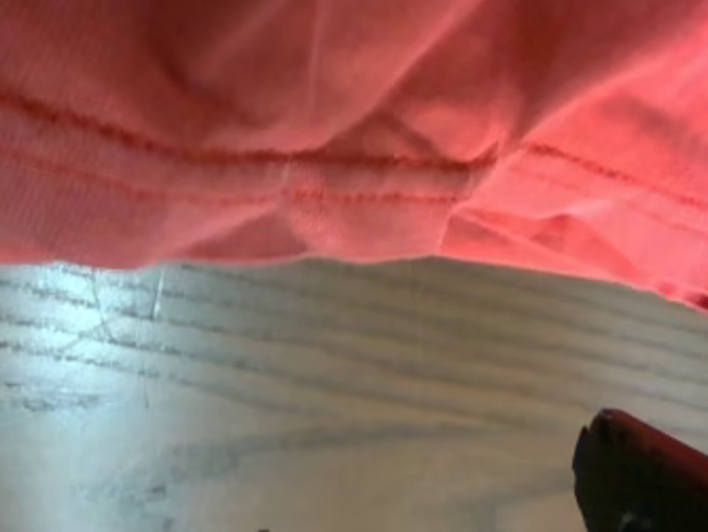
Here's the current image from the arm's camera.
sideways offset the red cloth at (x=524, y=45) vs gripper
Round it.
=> 4 cm right
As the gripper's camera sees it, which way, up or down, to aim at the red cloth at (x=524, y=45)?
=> up
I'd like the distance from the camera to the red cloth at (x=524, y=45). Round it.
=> roughly 11 cm
